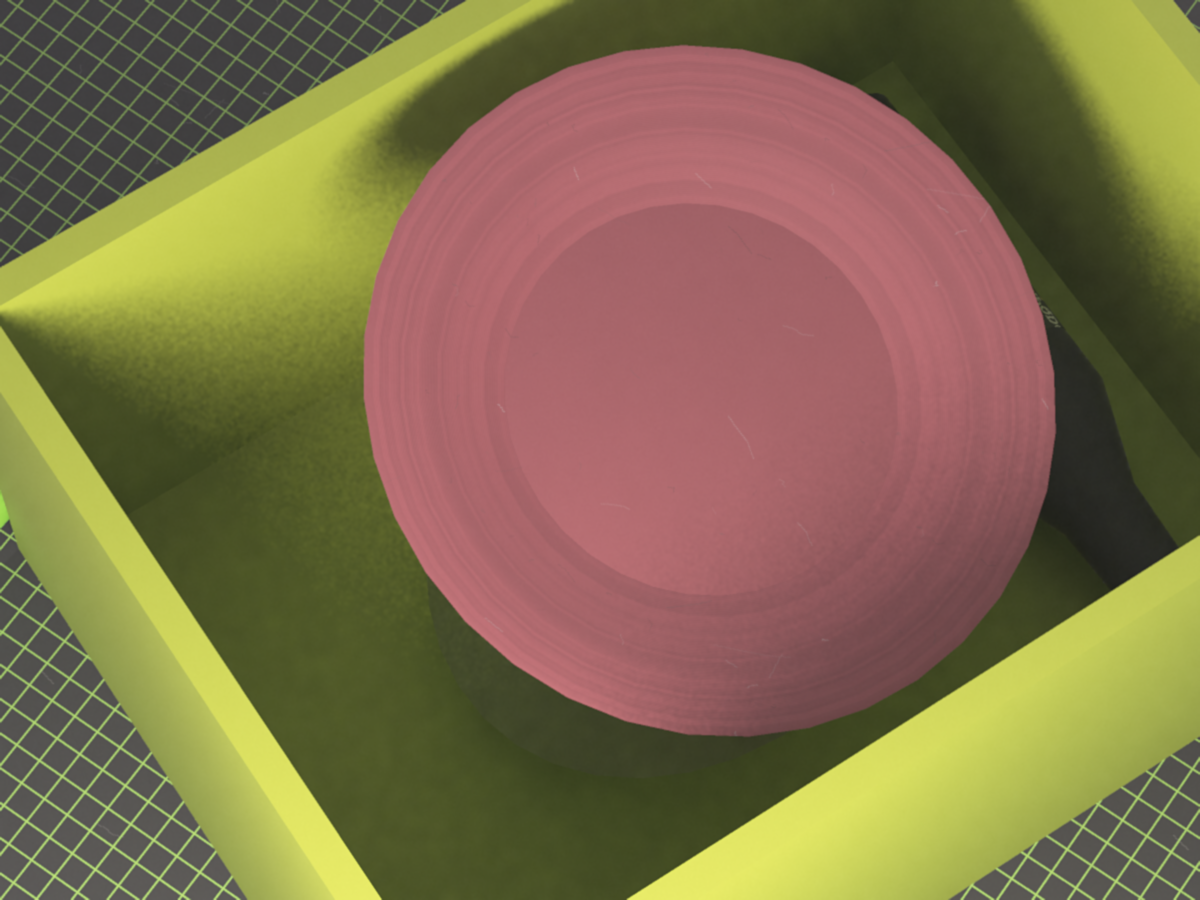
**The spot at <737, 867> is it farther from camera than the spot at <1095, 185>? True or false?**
false

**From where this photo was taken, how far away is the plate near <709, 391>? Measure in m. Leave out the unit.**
1.40

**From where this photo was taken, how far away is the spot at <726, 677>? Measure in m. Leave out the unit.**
1.36

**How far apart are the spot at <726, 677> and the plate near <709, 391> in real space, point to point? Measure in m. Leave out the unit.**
0.10

